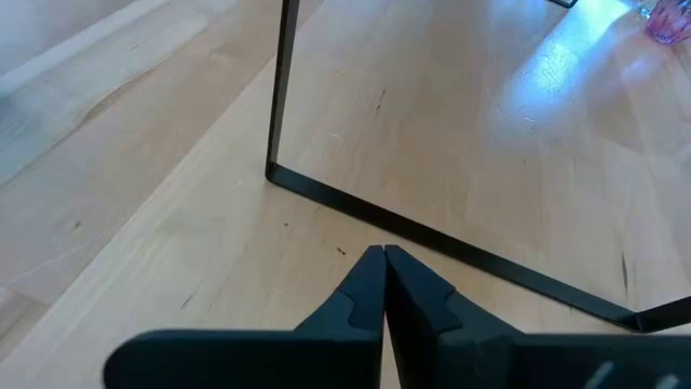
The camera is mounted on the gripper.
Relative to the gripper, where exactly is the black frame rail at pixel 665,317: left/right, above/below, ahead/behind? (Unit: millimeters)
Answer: 149 to the right / 60 down / 47 forward
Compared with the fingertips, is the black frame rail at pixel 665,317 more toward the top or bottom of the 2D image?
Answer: bottom
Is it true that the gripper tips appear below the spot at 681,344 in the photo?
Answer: no
